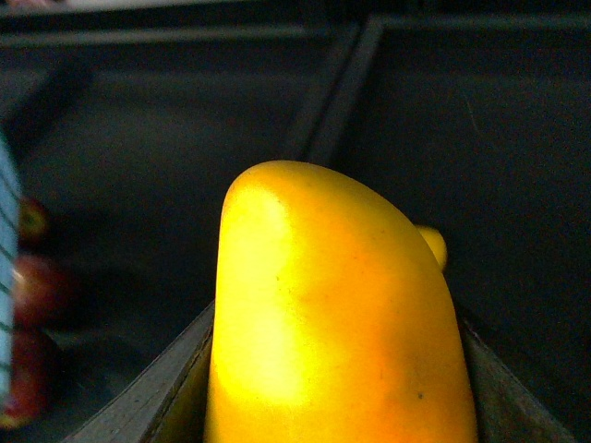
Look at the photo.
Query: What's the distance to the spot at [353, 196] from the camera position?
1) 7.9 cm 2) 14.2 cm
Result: 1
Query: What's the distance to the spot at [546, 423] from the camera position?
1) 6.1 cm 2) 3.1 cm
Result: 1
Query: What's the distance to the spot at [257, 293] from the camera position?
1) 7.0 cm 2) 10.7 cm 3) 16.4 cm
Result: 1
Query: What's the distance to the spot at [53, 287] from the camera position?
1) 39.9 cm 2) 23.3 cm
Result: 1
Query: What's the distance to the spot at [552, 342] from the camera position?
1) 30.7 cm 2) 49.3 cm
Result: 1
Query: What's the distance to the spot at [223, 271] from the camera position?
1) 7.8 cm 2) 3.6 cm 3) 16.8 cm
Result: 1
